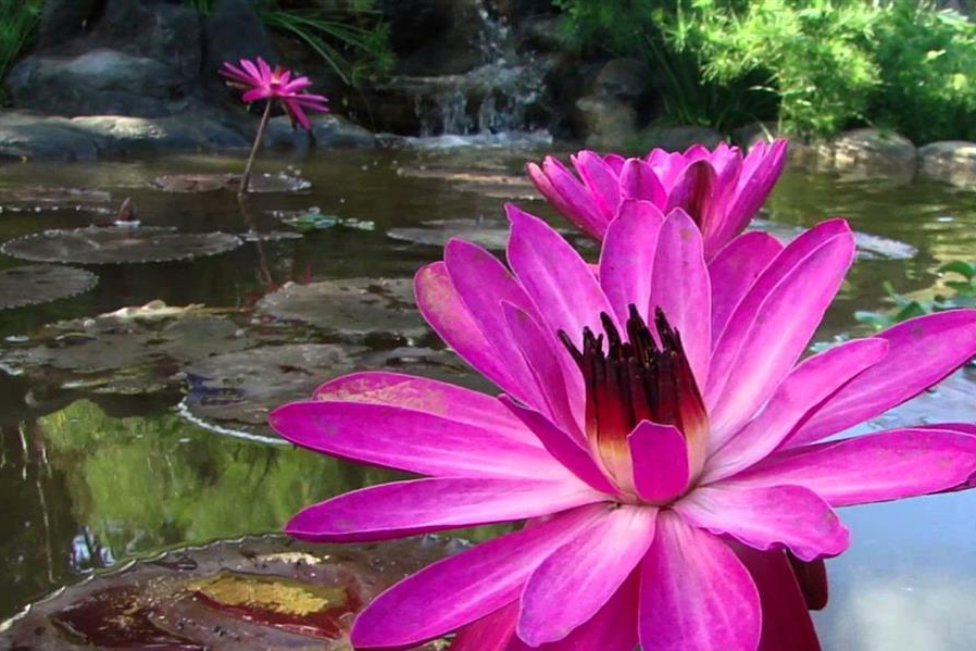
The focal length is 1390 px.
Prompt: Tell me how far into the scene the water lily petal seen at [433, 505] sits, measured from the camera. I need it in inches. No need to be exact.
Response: The depth is 13 in.

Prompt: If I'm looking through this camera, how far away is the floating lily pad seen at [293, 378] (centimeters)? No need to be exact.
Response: Estimated at 66 cm.

